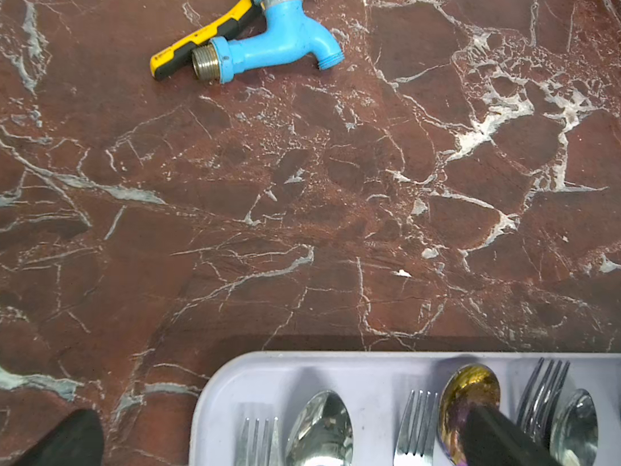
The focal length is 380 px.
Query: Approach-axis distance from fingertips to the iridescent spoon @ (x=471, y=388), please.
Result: Only counting the approach direction, the iridescent spoon @ (x=471, y=388) is forward of the fingertip plane by 8.8 cm.
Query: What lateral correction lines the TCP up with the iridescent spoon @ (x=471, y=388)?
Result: To line the gripper up with the iridescent spoon @ (x=471, y=388), it needs to move 10.7 cm to the right.
